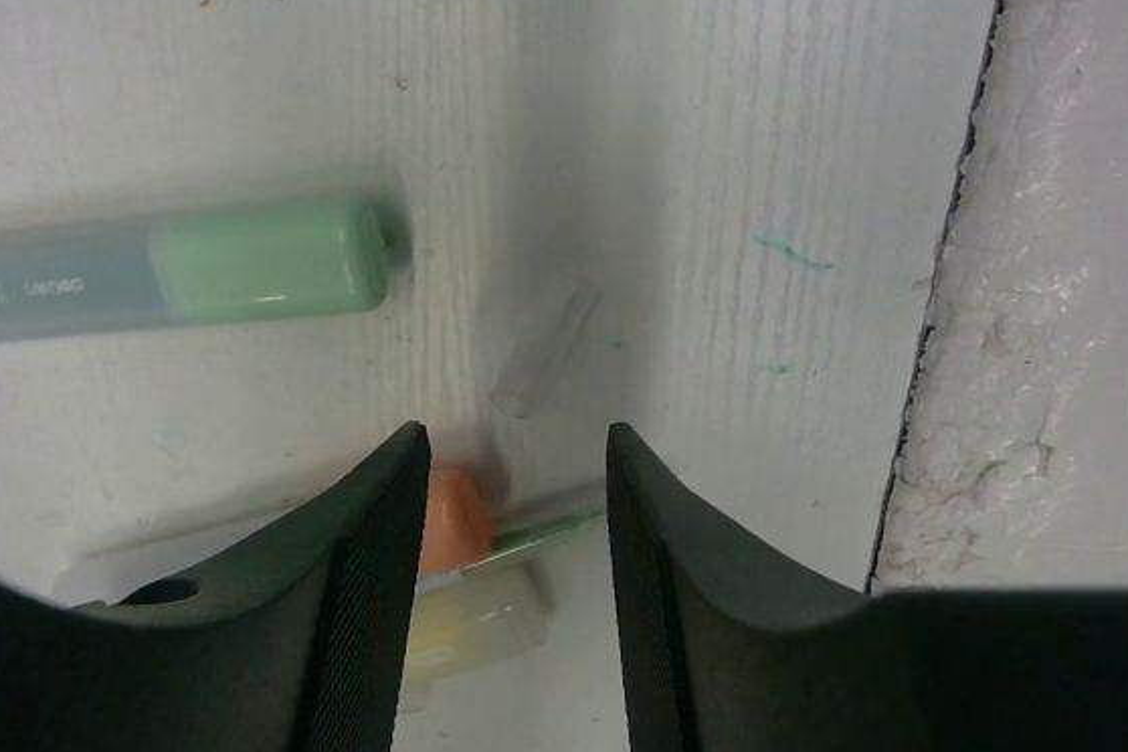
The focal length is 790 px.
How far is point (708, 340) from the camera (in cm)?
17.0
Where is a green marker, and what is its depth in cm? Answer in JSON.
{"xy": [308, 255], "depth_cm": 15.2}
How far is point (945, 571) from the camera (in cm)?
18.1
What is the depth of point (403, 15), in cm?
14.9
